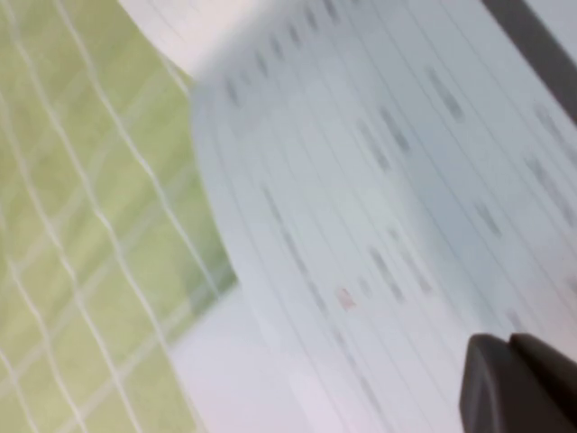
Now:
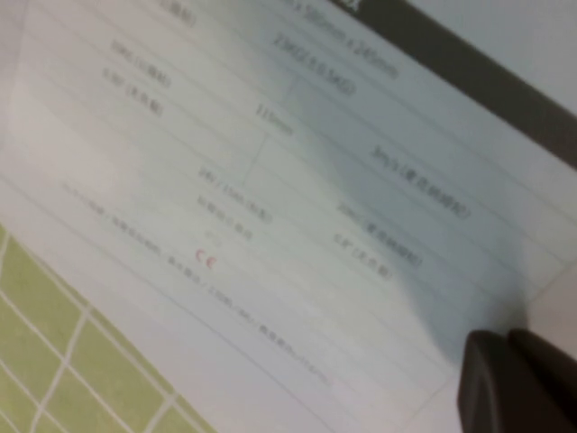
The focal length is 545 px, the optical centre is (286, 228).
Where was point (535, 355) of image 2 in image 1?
on the gripper
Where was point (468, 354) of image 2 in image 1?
on the gripper
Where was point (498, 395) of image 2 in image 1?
on the gripper
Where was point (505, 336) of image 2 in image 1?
on the gripper
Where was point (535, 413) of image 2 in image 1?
on the gripper
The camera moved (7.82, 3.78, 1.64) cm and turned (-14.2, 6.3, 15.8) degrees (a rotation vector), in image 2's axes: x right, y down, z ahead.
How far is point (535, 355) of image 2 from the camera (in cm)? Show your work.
Match in image 1: it moves with the camera, so can't triangulate
Estimated depth ≈ 10.3 cm
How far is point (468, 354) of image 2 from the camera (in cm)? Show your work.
Match in image 1: it moves with the camera, so can't triangulate
Estimated depth ≈ 11.4 cm
